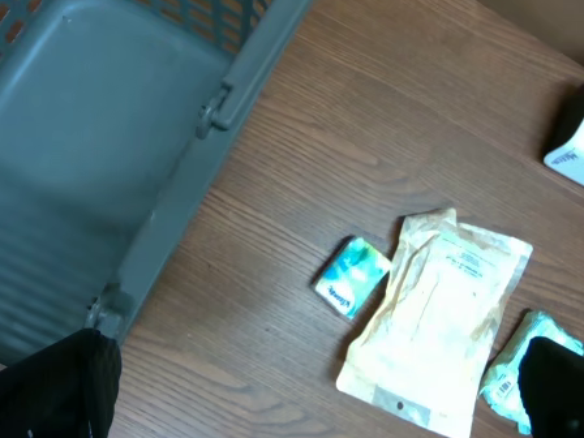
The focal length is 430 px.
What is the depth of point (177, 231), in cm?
18.6
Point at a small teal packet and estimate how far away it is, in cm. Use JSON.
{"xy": [357, 269], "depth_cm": 44.0}
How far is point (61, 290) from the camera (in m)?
0.401
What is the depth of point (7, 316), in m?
0.390
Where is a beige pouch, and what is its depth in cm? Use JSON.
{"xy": [419, 353], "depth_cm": 43.6}
